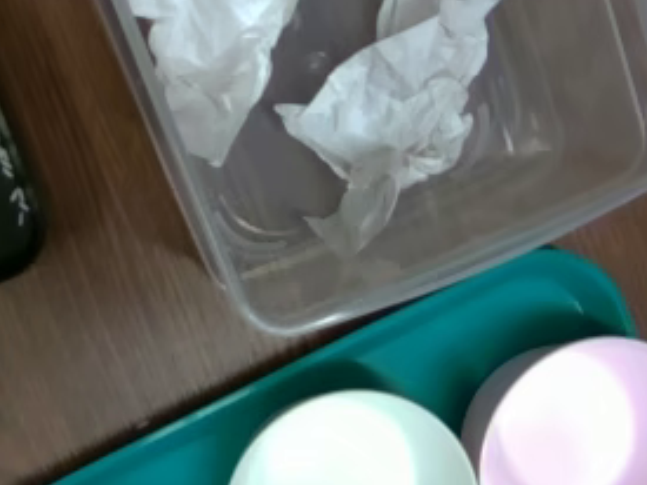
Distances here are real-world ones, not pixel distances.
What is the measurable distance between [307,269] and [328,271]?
11 mm

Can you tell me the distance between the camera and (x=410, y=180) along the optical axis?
1.224 feet

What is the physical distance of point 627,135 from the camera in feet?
1.110

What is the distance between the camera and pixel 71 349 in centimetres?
35.8

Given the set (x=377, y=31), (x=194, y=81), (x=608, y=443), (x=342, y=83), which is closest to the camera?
(x=194, y=81)

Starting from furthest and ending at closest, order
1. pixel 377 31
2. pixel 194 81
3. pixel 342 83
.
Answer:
pixel 377 31 → pixel 342 83 → pixel 194 81

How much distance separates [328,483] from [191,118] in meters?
0.188

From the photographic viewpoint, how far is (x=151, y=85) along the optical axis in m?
0.279

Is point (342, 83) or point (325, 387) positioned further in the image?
point (325, 387)

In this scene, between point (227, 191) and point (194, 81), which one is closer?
point (194, 81)

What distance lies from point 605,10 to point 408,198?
116 millimetres

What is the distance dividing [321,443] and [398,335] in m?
0.070

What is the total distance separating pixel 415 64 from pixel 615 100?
8.2 cm

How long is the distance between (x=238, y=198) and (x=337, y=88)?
6.9 centimetres

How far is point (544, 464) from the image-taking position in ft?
1.380

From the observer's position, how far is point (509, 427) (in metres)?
0.413

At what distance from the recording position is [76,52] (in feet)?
1.171

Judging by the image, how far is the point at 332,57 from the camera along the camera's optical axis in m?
0.387

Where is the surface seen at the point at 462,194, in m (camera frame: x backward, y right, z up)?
(-0.408, 0.067, 0.023)

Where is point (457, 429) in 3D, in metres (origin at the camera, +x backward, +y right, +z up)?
(-0.412, 0.068, -0.098)

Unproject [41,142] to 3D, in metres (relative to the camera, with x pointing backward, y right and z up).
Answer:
(-0.353, -0.134, 0.048)

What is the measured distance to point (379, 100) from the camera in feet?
1.191
